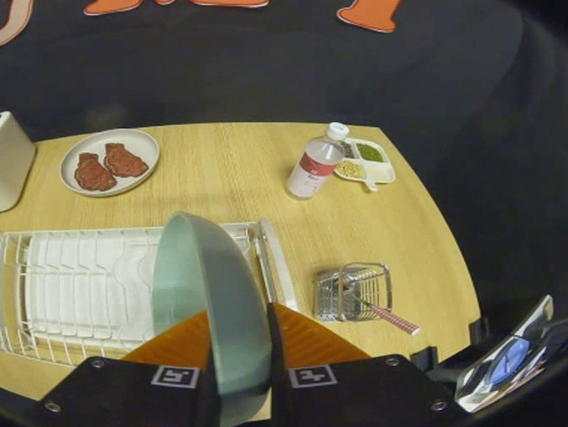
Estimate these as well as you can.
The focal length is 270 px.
Q1. closer to camera: the point at (266, 149) or the edge-up green plate seen at (211, 296)?
A1. edge-up green plate seen at (211, 296)

Q2. What's nearer the camera in this picture, the white dish rack seen at (72, 292) or the table seen at (231, 170)?
A2. white dish rack

Q3. What is the true 3D distance from the edge-up green plate seen at (211, 296) to the white dish rack seen at (72, 292)? (in inches) Digits only.
A3. 14.5

Q4. Report the depth value at the point at (105, 245). (in inches) Digits only.
A4. 14.4

Q5. For this image, determine the depth of the point at (94, 73). (in inches) Digits only.
A5. 15.9

